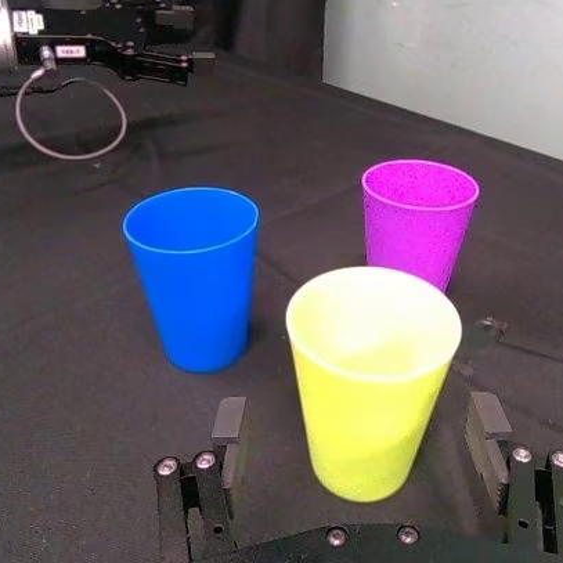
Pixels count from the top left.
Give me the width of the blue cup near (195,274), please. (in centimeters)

5cm

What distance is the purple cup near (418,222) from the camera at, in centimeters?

28cm

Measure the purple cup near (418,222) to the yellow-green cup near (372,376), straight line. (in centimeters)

12cm

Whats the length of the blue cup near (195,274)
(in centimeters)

10cm

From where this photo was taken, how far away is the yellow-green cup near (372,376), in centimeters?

17cm

